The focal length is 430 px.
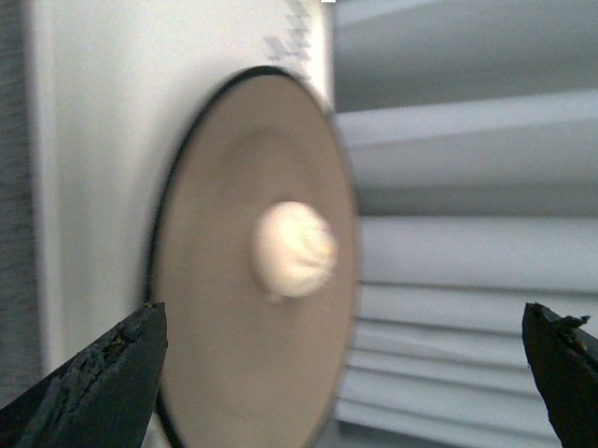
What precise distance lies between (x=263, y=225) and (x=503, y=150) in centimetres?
22.6

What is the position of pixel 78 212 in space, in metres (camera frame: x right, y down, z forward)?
(-0.089, -0.005, 0.173)

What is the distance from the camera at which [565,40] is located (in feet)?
1.143

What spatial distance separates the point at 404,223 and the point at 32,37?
32.4 centimetres

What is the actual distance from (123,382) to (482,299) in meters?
0.342

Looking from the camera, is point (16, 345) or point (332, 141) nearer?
point (16, 345)

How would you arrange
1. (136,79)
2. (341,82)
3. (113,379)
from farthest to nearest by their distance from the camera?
(341,82)
(136,79)
(113,379)

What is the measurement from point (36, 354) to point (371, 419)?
1.130 ft

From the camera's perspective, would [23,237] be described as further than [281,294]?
No

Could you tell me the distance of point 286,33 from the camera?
0.350 meters

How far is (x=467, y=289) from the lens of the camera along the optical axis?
0.371m

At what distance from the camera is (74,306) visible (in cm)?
17.1

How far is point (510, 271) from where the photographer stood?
0.347 metres

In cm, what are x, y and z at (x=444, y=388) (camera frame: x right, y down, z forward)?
(13.1, 14.8, 38.6)

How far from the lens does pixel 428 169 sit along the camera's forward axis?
15.42 inches

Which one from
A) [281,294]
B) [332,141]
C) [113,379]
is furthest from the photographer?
[332,141]

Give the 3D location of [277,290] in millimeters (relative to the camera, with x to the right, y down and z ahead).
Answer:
(-13, 39, 256)

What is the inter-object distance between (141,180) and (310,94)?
0.128 m

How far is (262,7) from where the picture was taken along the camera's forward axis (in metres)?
0.316

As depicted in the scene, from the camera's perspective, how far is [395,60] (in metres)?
0.416

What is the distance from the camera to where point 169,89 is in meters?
0.222

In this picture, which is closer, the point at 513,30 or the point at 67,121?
the point at 67,121

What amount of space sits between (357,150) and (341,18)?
0.130m
